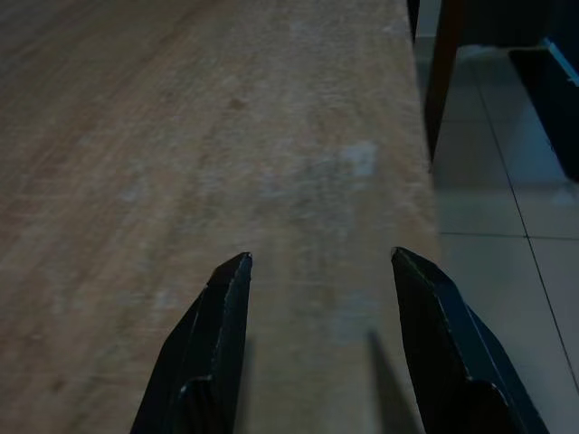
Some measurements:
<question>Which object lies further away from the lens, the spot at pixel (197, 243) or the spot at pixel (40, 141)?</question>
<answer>spot at pixel (40, 141)</answer>
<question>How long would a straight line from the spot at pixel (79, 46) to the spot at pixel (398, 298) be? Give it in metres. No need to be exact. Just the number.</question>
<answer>0.45</answer>
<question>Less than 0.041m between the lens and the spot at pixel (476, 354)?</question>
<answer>No</answer>
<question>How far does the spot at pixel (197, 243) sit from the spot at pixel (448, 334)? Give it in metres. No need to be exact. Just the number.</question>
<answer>0.13</answer>
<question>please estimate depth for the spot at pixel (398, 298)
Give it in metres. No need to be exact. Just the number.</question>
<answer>0.11</answer>
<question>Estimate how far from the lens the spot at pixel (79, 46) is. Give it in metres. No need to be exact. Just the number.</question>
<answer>0.40</answer>
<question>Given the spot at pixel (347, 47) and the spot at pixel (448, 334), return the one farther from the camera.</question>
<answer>spot at pixel (347, 47)</answer>
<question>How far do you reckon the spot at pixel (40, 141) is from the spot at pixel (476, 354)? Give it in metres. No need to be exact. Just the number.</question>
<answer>0.31</answer>
